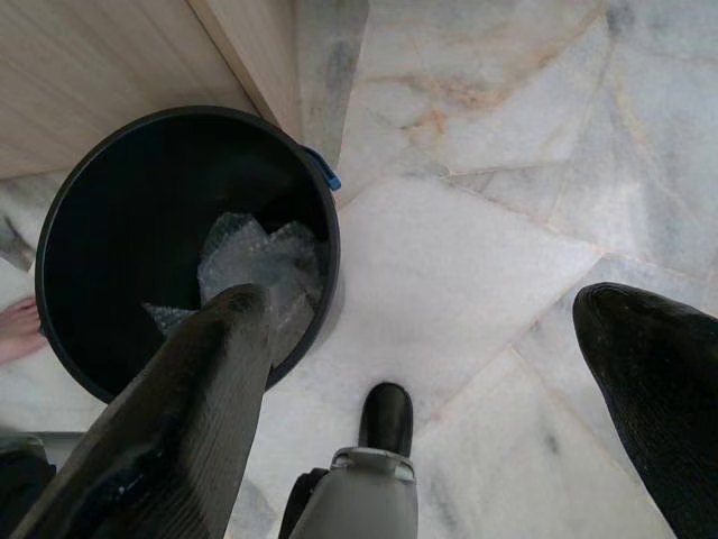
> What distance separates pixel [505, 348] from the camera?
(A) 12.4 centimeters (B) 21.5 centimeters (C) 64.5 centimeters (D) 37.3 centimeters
C
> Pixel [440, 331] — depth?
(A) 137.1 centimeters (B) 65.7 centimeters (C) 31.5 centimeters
B
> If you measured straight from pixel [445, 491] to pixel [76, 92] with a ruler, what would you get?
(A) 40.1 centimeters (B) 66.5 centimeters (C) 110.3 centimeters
B
